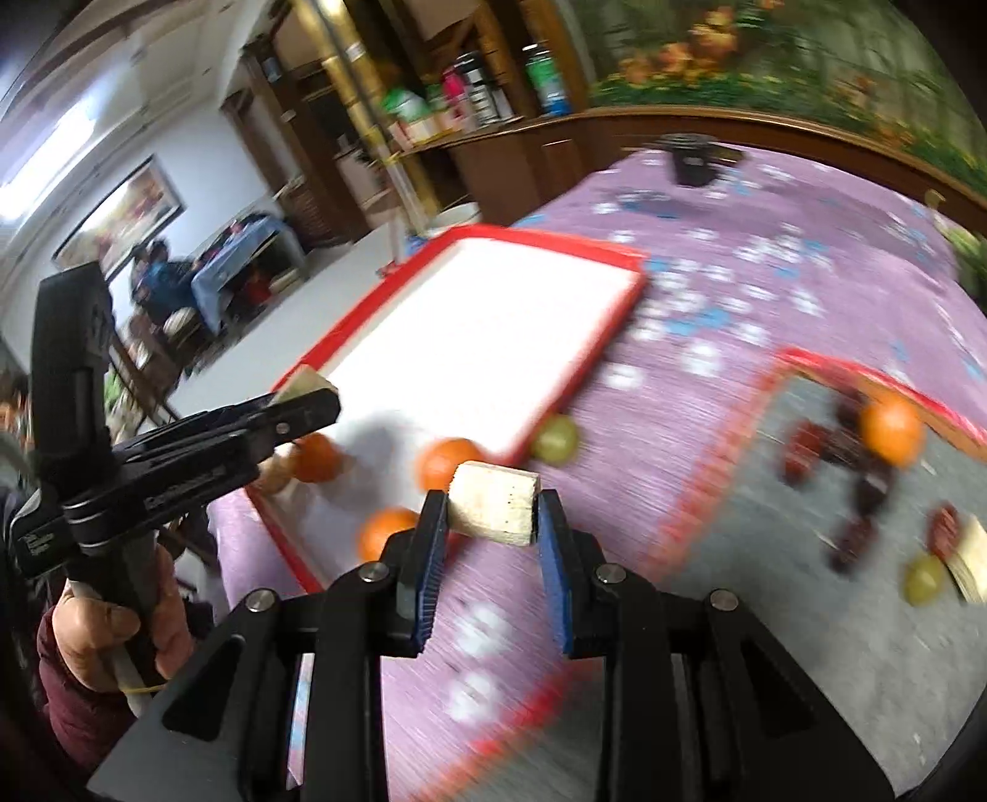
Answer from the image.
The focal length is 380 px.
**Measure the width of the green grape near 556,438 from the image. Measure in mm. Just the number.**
22

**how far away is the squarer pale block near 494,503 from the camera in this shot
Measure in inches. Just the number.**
5

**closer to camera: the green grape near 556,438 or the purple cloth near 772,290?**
green grape

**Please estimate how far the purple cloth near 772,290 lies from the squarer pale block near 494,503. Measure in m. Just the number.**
0.26

